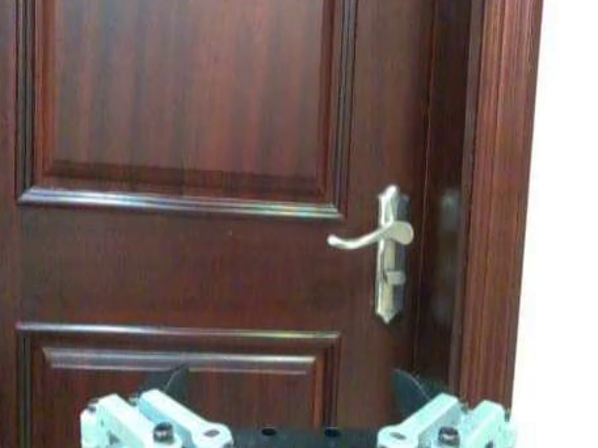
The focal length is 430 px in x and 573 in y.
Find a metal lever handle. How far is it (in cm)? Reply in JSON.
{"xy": [399, 232], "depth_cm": 60.4}
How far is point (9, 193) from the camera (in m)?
0.62
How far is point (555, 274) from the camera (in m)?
0.58
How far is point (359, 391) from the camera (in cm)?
66.1
